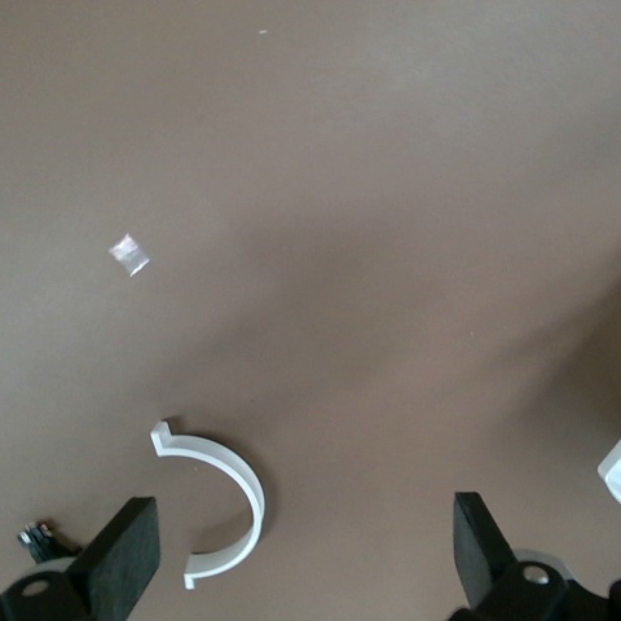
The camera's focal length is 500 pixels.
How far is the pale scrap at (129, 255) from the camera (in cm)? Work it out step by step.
Physical span: about 3.0 cm
Endpoints: (118, 242), (141, 269)
Span in pixels = sqrt((141 - 118)^2 + (269 - 242)^2) = 35 px
Depth = focal length * physical span / span in pixels = 500 * 3.0 / 35 = 42.9 cm
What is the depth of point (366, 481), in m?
0.511
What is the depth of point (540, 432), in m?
0.488
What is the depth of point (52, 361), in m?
0.475
